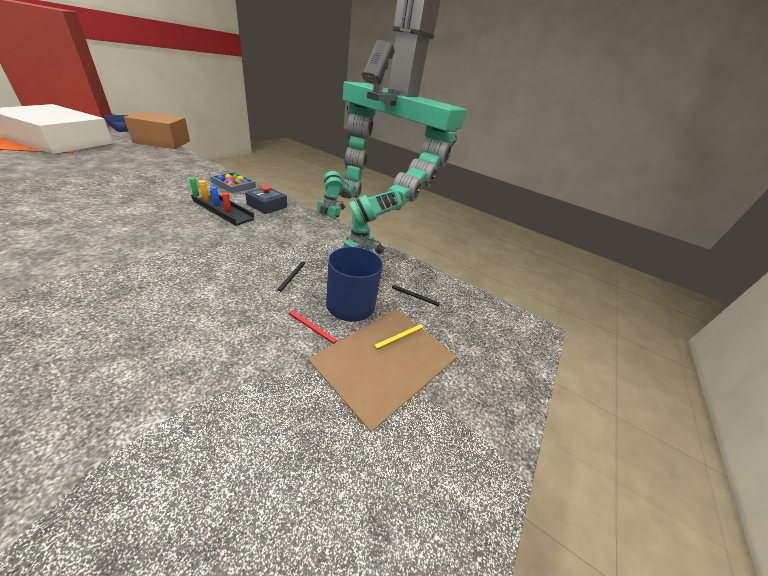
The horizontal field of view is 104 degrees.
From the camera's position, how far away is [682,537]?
4.502 ft

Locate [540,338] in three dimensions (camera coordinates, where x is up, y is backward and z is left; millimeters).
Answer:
(-168, -1000, -521)

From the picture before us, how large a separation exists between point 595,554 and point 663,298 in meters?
2.856

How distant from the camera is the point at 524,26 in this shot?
175.76 inches

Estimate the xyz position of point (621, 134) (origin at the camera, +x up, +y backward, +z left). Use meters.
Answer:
(2.252, -4.407, -3.485)

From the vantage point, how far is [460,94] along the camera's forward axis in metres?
5.321

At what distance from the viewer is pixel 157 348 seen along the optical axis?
74.4cm

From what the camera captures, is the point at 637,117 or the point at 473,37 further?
the point at 473,37

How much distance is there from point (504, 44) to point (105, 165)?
5.564 metres

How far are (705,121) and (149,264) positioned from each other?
6126 millimetres

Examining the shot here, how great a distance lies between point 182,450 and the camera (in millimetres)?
580

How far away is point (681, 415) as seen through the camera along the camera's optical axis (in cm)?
192.3

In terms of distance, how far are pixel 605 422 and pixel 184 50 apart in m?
5.169

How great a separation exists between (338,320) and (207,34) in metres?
4.337

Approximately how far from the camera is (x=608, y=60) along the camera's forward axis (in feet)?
13.608

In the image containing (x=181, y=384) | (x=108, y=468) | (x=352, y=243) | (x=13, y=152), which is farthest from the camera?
(x=13, y=152)

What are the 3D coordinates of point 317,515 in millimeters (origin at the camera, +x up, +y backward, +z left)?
(-404, -534, 118)

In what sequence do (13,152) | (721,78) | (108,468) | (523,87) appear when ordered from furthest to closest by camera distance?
1. (523,87)
2. (721,78)
3. (13,152)
4. (108,468)

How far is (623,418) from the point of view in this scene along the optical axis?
6.019 ft

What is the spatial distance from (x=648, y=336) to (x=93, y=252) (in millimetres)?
3570

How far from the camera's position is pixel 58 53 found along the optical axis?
175.9 cm

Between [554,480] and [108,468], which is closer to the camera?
[108,468]

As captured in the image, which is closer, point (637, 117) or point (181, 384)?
point (181, 384)
